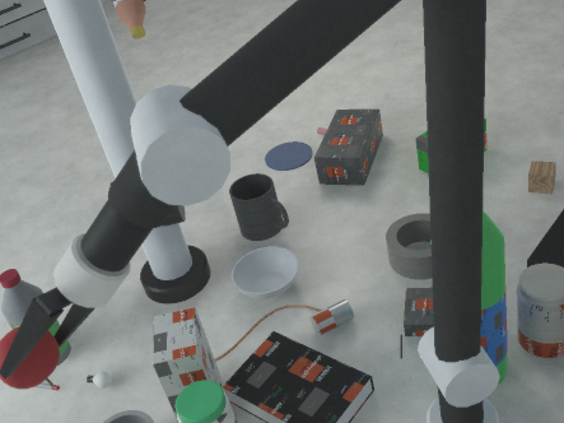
Input: How far from the camera would you say the surface at 499,18 is?
A: 8.54 m
B: 4.01 m
C: 1.88 m
Output: C
Input: Estimate depth: the box at 181,353.
A: 0.49 m
B: 1.93 m
C: 0.25 m
D: 0.98 m
Output: D
Input: Quick sanity check: the surface at 344,408 more than 0.41 m out from the camera?
A: Yes
B: No
Output: A
Input: From the camera, how far is the book at 299,391?
A: 0.61 m
B: 1.04 m
Output: B
